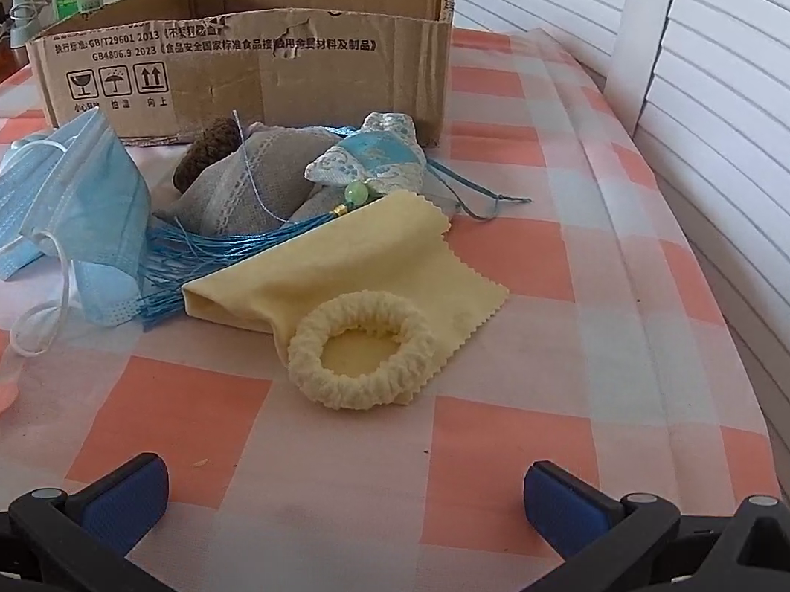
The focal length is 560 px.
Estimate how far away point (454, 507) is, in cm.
15.3
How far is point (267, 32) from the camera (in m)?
0.255
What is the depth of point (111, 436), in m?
0.170
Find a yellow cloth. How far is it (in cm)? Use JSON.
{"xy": [389, 245], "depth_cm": 20.0}
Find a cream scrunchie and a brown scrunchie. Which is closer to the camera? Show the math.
Cream scrunchie: at (376, 311), depth ≈ 18.5 cm
Brown scrunchie: at (219, 137), depth ≈ 25.0 cm
Compare the depths: 18.5 < 25.0
Answer: cream scrunchie
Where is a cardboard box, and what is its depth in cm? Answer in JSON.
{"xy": [286, 43], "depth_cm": 25.9}
